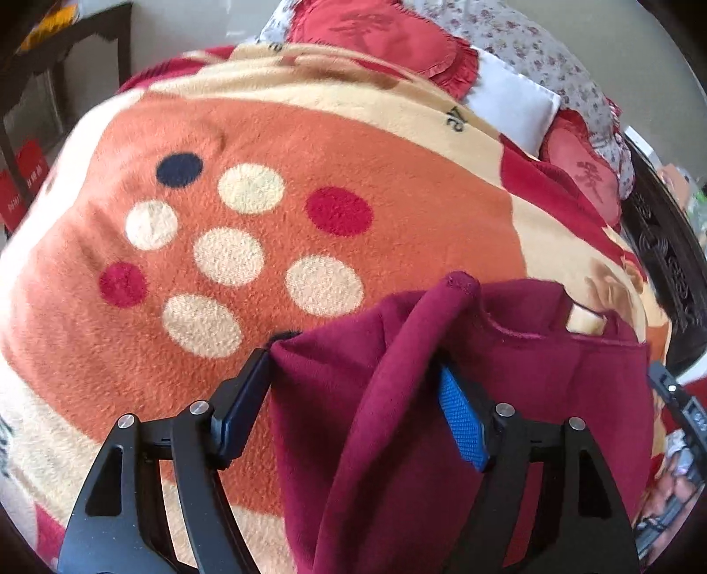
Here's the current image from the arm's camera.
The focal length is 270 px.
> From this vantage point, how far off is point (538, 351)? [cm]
13.0cm
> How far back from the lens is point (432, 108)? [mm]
199mm
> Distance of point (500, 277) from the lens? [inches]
5.8in
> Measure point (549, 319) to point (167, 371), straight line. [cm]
21.2cm
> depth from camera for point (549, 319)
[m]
0.134m
